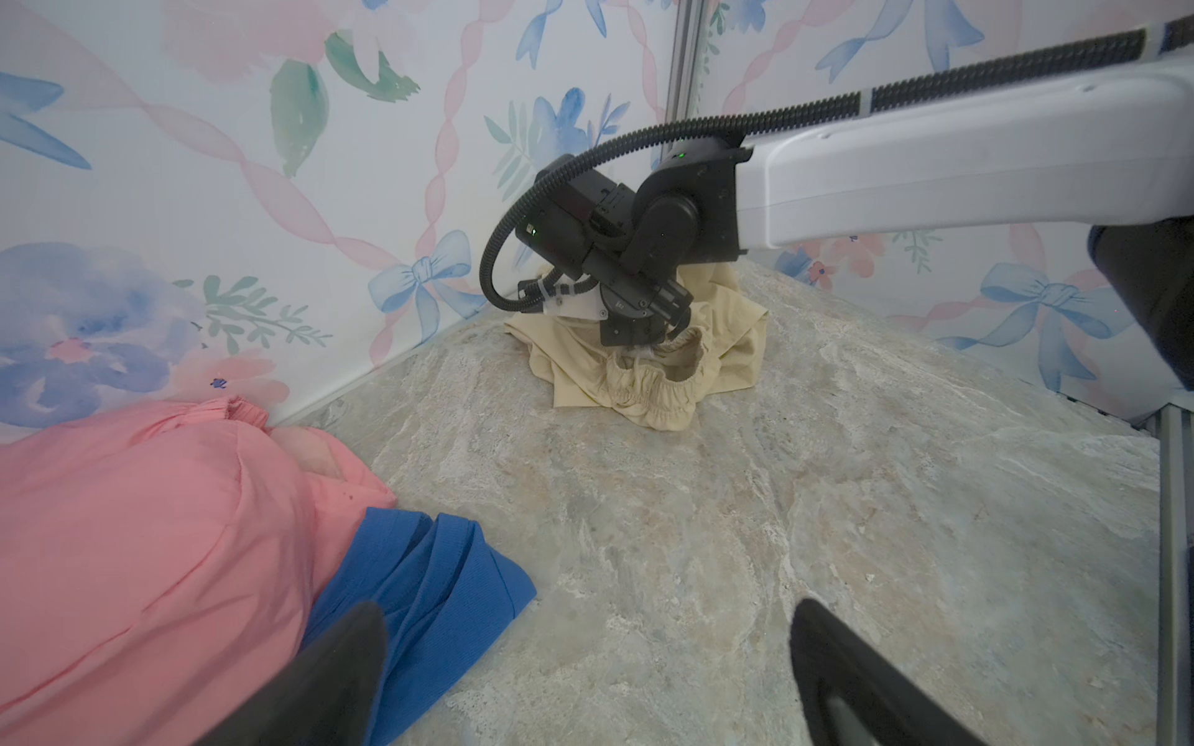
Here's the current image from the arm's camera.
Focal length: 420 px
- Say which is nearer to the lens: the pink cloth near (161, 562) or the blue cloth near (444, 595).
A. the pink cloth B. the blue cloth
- A.
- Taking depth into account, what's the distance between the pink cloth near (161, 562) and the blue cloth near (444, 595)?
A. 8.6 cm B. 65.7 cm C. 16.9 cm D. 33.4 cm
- C.
